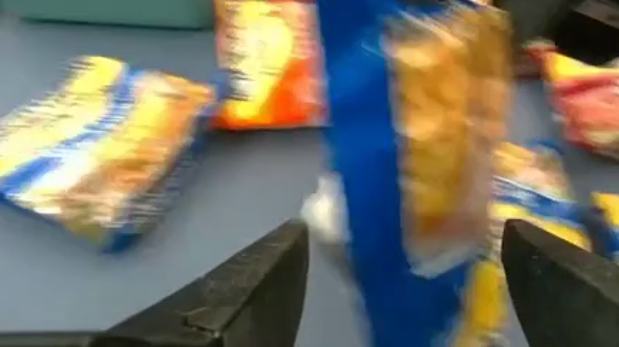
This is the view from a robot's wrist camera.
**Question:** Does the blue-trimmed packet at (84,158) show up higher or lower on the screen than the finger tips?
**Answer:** In the image, the blue-trimmed packet at (84,158) appears higher than the finger tips.

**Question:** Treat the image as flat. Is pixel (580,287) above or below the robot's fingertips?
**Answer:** In the image, pixel (580,287) is below the robot's fingertips.

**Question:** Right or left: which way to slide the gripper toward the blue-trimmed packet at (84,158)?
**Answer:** For the blue-trimmed packet at (84,158), it's left.

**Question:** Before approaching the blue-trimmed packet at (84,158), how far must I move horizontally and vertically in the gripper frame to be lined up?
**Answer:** It's 16.9cm to the left and 3.3cm down in the gripper's frame.

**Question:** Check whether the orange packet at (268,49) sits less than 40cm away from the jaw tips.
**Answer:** yes

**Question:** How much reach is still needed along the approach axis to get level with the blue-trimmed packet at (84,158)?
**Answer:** 14.5cm from the fingertips.

